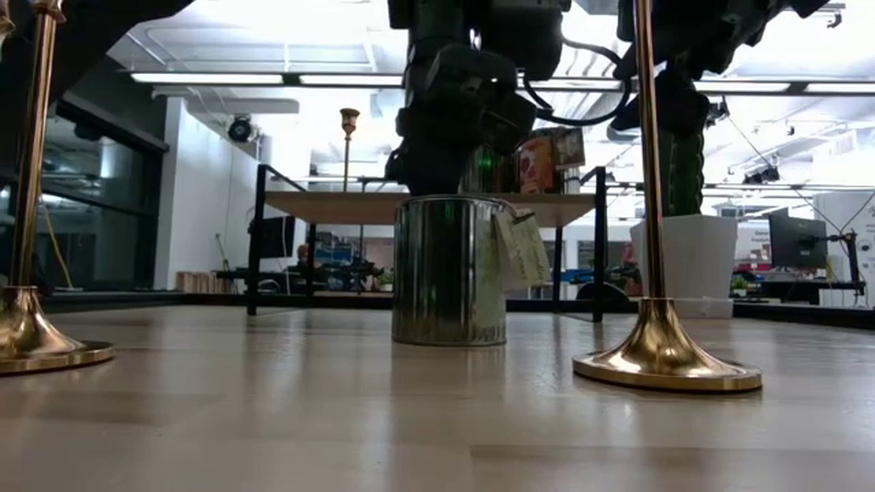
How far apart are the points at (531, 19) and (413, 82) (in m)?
0.112
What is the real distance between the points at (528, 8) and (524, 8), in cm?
0.3
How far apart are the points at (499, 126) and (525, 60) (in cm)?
6.6
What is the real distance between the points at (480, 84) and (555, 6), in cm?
15.0
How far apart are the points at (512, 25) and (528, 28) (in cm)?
1.4
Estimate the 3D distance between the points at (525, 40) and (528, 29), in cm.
0.8
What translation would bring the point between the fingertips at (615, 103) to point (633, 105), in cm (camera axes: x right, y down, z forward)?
2.7, -0.7, 2.8
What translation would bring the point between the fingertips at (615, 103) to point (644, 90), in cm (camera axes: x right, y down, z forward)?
4.1, -2.3, 3.7
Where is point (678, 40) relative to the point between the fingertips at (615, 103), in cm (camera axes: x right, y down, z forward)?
3.0, -3.3, -4.0
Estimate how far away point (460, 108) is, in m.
0.323
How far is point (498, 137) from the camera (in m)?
0.388
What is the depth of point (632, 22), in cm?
41.8
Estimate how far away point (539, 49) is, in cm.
37.9
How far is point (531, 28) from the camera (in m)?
0.371
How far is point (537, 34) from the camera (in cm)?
37.2
